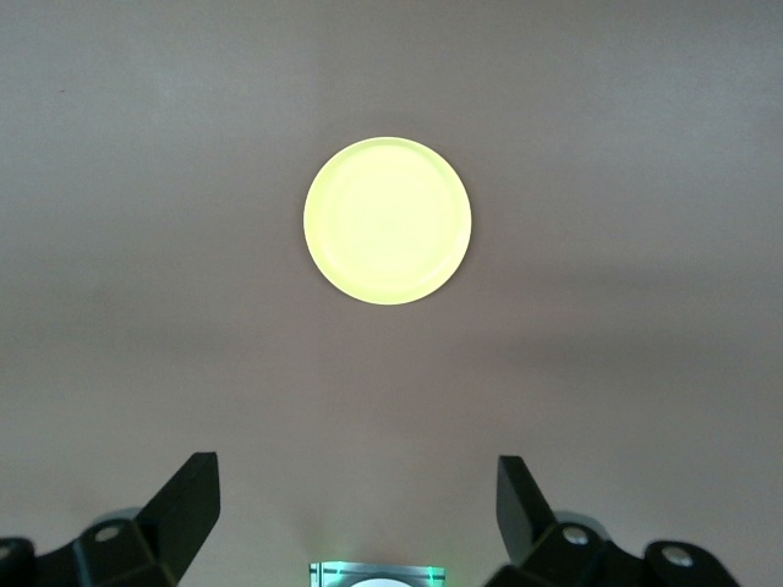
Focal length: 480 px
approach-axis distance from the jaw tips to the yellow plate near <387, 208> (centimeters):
38.4
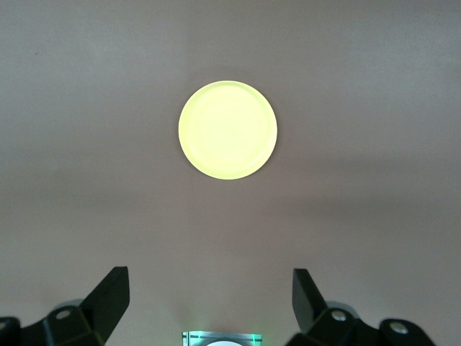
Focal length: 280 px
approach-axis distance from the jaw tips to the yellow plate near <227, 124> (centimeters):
38.4
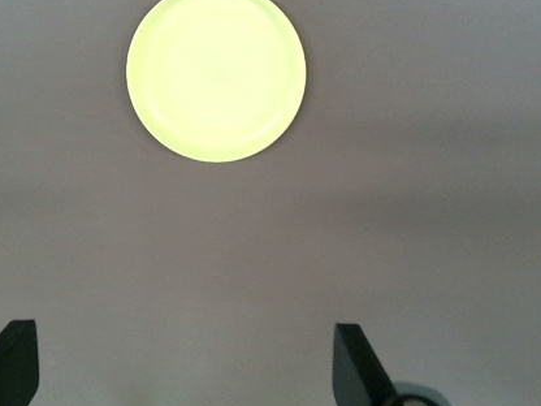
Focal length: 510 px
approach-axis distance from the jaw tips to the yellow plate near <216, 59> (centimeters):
38.0
